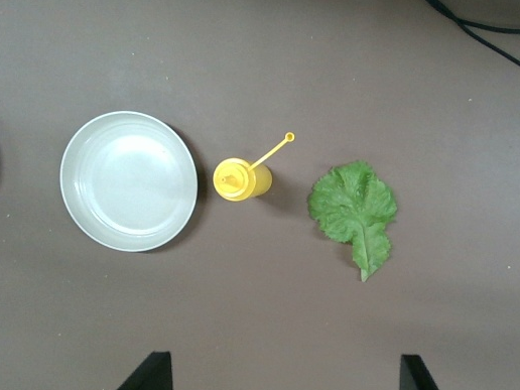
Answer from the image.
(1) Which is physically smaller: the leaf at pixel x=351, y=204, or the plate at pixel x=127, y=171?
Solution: The leaf.
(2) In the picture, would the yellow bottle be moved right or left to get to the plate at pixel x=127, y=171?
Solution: Left.
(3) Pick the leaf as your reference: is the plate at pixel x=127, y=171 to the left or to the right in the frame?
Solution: Left.
